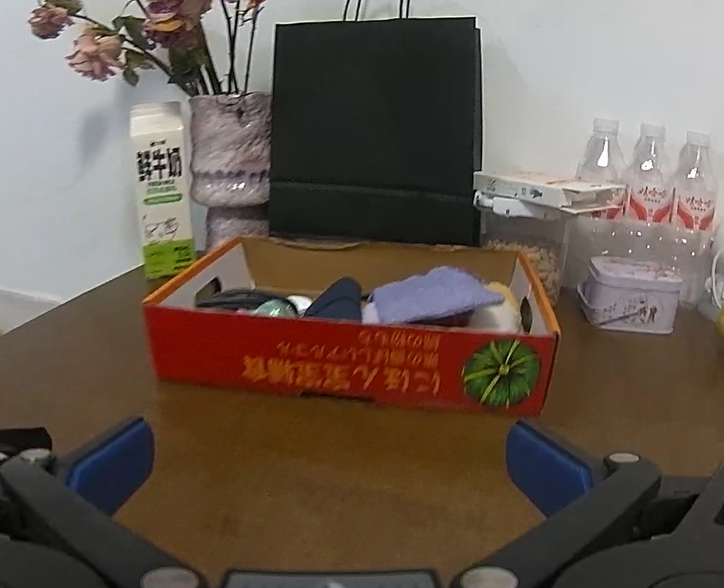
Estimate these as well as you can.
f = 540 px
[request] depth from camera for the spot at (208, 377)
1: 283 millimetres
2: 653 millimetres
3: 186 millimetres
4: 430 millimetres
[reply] 4: 430 millimetres
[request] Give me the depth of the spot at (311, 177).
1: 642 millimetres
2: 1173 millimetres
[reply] 1: 642 millimetres
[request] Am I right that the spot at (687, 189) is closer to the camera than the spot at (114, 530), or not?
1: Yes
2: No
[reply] 2: No
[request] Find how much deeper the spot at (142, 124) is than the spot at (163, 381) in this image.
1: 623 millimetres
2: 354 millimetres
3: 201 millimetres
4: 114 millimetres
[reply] 3: 201 millimetres
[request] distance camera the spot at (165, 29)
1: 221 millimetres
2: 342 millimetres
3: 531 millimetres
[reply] 3: 531 millimetres
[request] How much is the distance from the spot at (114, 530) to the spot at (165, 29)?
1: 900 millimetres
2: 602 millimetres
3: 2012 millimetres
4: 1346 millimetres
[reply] 2: 602 millimetres
